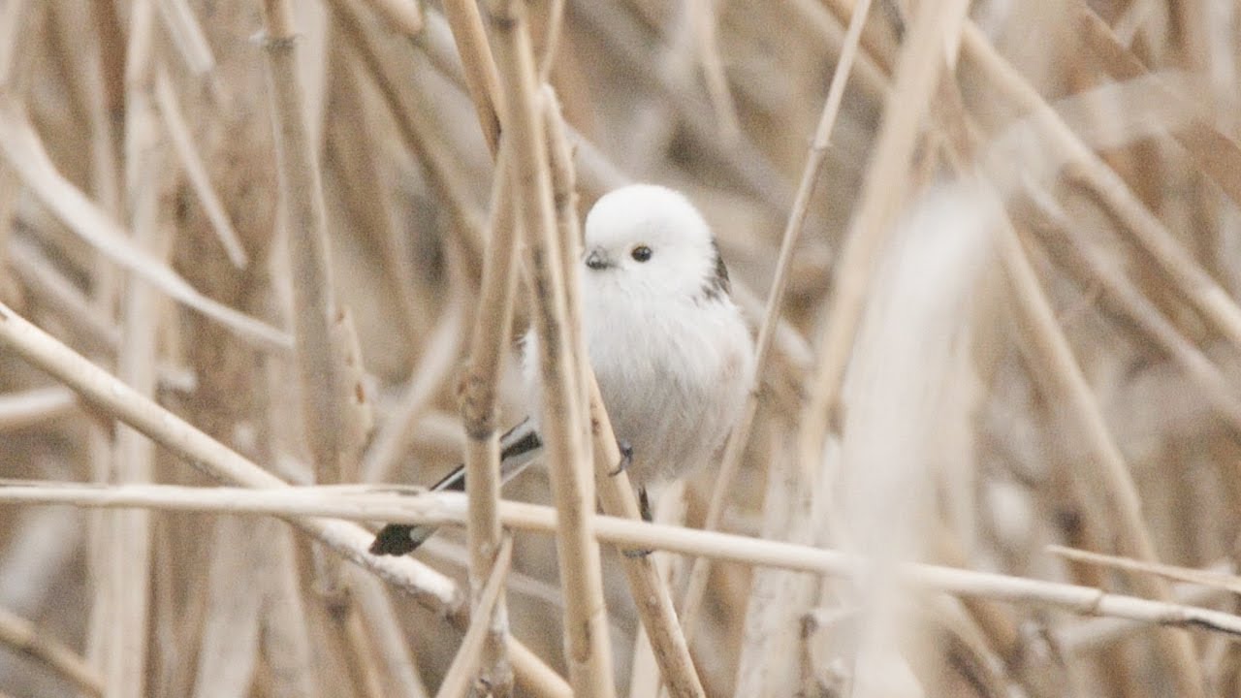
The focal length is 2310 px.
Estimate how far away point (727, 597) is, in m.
0.66
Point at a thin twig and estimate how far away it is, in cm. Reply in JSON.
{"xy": [603, 440], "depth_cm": 43.2}
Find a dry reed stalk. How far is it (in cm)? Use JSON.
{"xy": [138, 370], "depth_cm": 55.5}
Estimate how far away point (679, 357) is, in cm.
57.0
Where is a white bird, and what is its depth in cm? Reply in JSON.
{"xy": [643, 344], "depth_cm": 56.8}
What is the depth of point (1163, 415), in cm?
66.8
